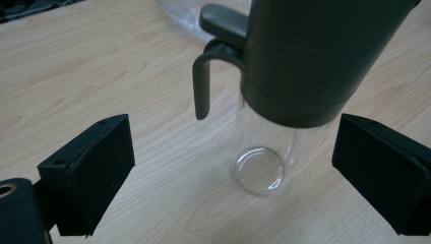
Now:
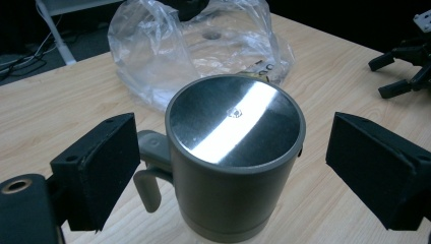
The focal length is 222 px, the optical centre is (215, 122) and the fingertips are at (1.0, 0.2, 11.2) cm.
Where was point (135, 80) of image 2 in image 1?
[178, 4]
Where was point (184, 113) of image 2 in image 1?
out of view
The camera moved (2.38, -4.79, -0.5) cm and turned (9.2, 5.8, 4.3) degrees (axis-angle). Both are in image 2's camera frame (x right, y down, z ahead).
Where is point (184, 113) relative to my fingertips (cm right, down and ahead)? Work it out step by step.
Match in image 1: out of view, so can't triangulate
Depth ≈ 9.9 cm
Right of the camera = (x − centre x) × depth ÷ focal length = (184 − 215) × 9.9 ÷ 222 = -1.4 cm
Down from the camera = (y − centre y) × depth ÷ focal length = (113 − 122) × 9.9 ÷ 222 = -0.4 cm
From the fingertips = (right, down, depth) − fingertips = (-1.4, -0.4, 9.9) − (1.0, 0.2, 11.2) = (-2.4, -0.6, -1.3) cm
Between the fingers? maybe
